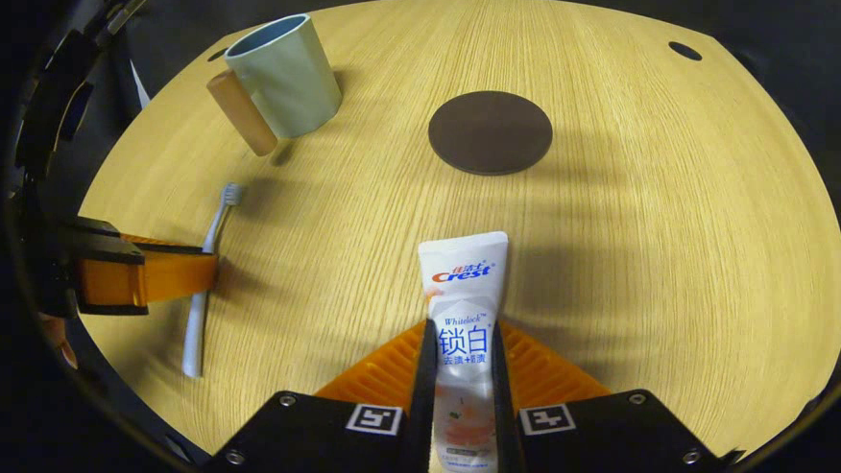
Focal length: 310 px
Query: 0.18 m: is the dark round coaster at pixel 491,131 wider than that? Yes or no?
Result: No.
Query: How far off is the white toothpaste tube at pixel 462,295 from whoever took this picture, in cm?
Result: 14.1 cm from the camera.
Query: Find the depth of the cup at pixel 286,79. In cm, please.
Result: Maybe 17.6 cm.
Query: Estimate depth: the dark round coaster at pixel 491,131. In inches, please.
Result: Approximately 8.0 in.
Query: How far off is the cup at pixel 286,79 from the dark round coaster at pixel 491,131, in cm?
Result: The distance is about 15.2 cm.
